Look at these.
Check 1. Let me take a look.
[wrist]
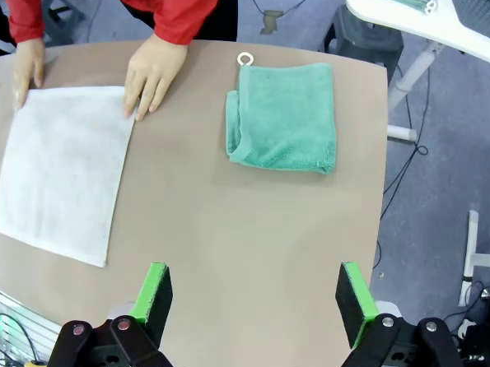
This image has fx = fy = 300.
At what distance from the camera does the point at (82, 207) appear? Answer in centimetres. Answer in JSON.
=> {"result_cm": 49.6}
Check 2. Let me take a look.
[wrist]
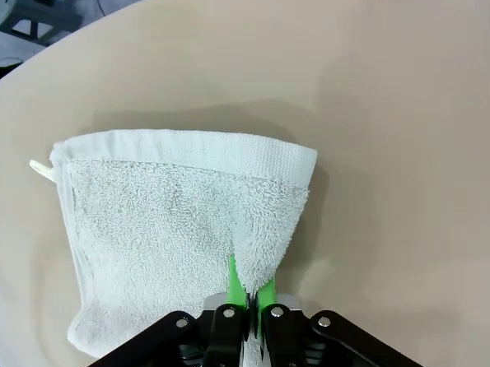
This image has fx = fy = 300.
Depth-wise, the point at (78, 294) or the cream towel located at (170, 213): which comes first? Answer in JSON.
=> {"result": "cream towel located at (170, 213)"}
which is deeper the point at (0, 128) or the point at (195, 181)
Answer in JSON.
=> {"result": "point at (0, 128)"}
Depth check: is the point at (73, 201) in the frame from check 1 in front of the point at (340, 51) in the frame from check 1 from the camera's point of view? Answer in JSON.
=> {"result": true}
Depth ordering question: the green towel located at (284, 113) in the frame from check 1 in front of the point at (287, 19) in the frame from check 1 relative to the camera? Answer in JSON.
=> {"result": true}
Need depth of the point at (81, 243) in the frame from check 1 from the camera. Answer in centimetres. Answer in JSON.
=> {"result_cm": 48.4}
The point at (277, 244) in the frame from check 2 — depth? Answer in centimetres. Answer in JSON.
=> {"result_cm": 12.9}
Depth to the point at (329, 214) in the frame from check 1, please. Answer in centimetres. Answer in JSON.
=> {"result_cm": 45.8}
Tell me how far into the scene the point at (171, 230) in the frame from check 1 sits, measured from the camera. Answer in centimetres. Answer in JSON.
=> {"result_cm": 47.4}
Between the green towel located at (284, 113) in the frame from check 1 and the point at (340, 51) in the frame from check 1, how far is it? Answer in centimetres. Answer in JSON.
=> {"result_cm": 84.7}
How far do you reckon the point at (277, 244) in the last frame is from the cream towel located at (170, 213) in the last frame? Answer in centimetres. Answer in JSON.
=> {"result_cm": 5.9}
